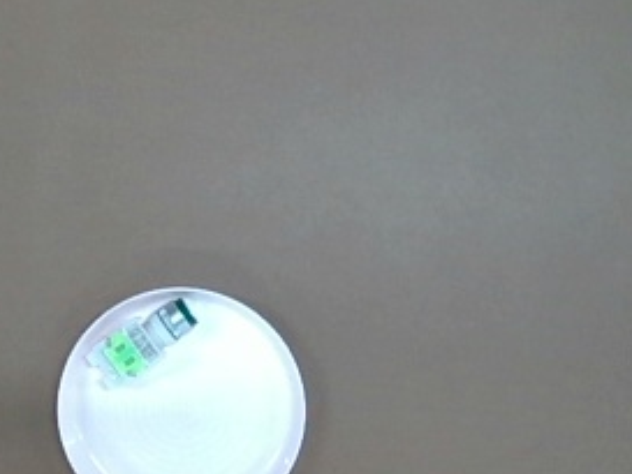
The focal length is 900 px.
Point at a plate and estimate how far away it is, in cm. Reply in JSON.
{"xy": [184, 447], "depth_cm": 68.3}
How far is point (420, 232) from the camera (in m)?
0.66
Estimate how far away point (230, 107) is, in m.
0.66
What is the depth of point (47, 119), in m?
0.66
